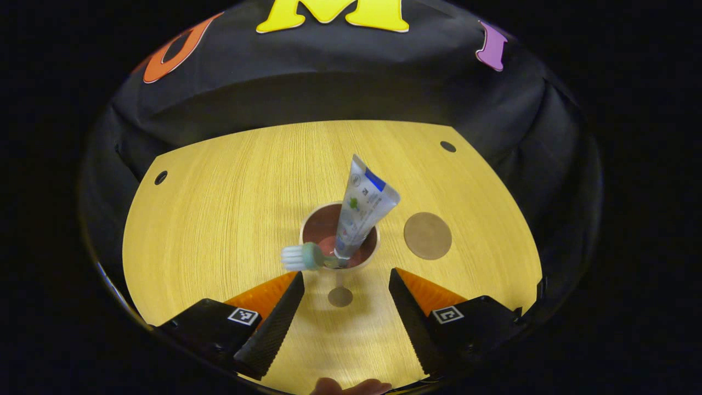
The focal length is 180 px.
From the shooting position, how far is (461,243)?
24.6cm

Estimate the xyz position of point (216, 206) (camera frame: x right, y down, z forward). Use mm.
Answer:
(-227, 9, 237)

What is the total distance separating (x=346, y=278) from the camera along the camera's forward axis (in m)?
0.205

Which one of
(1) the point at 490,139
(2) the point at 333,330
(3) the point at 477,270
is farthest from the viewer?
(1) the point at 490,139

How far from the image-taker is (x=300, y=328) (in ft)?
0.518

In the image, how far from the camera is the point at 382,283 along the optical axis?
20.4cm

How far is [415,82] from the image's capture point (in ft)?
1.093

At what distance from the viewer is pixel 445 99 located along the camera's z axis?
37.5 cm

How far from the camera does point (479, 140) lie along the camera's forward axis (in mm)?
471

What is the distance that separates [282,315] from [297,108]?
0.442 metres

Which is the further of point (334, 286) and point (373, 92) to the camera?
point (373, 92)

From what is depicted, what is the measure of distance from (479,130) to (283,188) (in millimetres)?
639

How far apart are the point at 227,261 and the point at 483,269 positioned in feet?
1.352

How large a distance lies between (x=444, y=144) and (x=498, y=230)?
0.960ft

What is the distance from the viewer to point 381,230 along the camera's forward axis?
9.76 inches

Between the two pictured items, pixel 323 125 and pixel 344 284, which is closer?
pixel 344 284

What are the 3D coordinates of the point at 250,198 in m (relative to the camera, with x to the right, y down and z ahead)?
(-0.162, -0.005, 0.255)

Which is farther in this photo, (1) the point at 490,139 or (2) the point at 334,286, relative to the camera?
(1) the point at 490,139

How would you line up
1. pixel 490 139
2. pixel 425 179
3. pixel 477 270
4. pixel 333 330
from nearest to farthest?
pixel 333 330 → pixel 477 270 → pixel 425 179 → pixel 490 139

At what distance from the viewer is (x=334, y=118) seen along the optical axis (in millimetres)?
408

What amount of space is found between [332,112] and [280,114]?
0.130m

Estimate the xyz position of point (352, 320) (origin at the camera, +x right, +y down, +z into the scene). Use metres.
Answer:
(0.005, 0.169, 0.171)

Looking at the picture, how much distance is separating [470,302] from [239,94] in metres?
0.516
